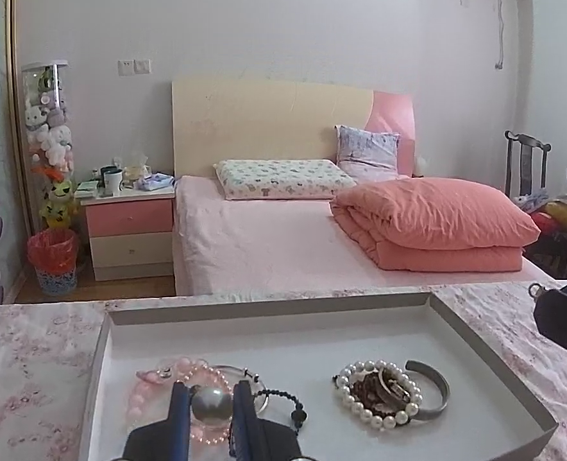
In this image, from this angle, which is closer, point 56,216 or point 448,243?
point 448,243

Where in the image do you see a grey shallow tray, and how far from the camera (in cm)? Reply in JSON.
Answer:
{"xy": [489, 359], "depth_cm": 29.9}

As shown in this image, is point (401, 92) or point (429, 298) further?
point (401, 92)

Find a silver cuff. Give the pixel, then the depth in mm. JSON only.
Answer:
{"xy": [433, 390], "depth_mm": 292}

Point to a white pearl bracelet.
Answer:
(372, 419)

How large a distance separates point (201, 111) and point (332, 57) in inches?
33.43

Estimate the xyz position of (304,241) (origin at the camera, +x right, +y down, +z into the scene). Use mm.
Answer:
(76, 36, 1389)

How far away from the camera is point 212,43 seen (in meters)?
1.97

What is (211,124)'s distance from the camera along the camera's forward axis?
2.04 m

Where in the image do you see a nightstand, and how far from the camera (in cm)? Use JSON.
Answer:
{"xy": [130, 229], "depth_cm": 181.7}

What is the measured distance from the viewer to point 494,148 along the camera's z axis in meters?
2.74

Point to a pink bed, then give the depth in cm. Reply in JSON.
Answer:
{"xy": [278, 239], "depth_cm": 138.4}

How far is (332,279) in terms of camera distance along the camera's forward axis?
114.9 cm

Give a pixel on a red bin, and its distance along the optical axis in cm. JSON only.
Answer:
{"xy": [50, 259], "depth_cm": 162.5}

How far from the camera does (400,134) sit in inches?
92.63

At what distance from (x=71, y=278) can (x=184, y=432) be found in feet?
6.32

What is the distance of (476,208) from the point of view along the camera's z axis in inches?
48.79

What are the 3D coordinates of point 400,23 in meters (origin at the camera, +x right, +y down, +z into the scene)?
(0.799, -1.348, 2.224)

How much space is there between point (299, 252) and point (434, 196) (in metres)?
0.51

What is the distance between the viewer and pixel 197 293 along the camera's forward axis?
3.507 ft

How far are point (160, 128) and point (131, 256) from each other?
72.1 centimetres

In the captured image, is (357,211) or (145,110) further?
(145,110)

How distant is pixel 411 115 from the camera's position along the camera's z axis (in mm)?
2372
